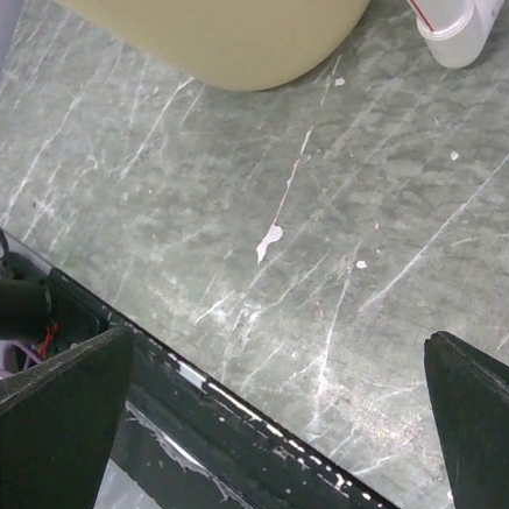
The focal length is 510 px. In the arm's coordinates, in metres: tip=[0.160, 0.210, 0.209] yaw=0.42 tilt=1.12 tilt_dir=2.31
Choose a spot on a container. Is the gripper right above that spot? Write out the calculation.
Container: at (246, 43)
Going straight down, the gripper lands at: (465, 349)
Gap right in the image ≈ -0.113 m
Gap up in the image ≈ 0.205 m
Image right, in the arm's axes = (cos(yaw), sin(yaw)) = (cos(0.42), sin(0.42)) = (0.913, 0.408)
Image up, in the arm's axes = (-sin(yaw), cos(yaw)) = (-0.408, 0.913)
Move = gap right * image right + gap up * image up = -0.113 * (0.913, 0.408) + 0.205 * (-0.408, 0.913) = (-0.187, 0.141) m
New position = tip + move = (0.160, 0.210) + (-0.187, 0.141) = (-0.027, 0.351) m
Length of the move = sqrt((-0.187)^2 + 0.141^2) = 0.234 m
Lined up (within 0.02 m)? 0.234 >= 0.02, so no
